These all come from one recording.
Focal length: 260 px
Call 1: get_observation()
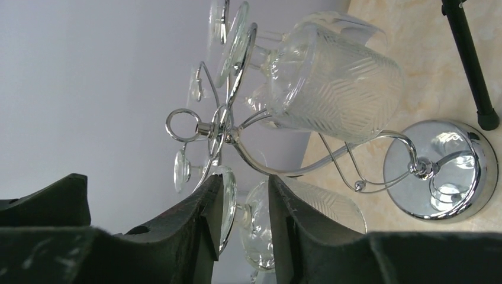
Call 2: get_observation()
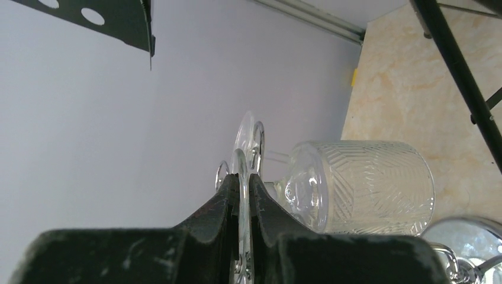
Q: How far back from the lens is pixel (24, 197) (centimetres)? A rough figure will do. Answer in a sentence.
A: That's 51 cm.
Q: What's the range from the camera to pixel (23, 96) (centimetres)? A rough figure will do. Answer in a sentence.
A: I'd estimate 49 cm.
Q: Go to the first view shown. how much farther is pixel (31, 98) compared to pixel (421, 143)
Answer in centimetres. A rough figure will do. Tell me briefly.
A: Approximately 16 cm.
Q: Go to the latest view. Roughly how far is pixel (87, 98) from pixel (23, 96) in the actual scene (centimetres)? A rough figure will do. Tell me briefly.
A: roughly 11 cm
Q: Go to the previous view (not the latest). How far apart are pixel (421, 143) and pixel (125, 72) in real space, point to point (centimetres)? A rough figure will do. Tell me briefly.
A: About 59 cm.
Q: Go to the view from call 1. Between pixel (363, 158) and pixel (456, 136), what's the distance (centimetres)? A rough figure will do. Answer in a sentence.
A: I get 18 cm.
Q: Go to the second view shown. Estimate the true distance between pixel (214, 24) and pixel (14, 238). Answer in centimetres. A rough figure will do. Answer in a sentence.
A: It's about 62 cm.
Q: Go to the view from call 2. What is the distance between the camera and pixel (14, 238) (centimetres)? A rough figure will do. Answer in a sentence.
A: Its depth is about 51 cm.
